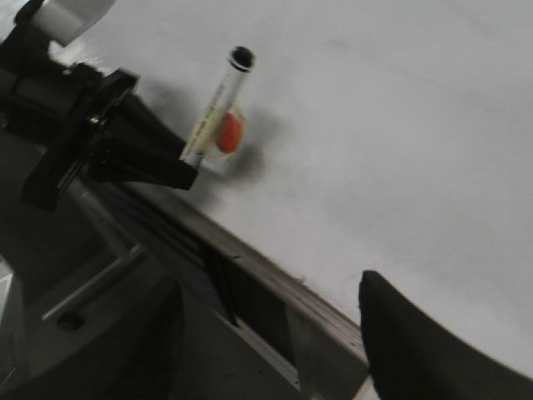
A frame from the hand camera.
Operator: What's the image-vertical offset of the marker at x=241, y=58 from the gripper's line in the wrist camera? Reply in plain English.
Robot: You need 0.058 m up.
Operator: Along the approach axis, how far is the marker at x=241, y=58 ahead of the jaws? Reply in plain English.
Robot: Something like 0.175 m.
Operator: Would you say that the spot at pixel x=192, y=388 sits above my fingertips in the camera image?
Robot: No.
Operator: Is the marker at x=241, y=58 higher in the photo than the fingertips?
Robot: Yes.
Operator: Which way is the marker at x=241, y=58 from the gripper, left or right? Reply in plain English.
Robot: Should be left.
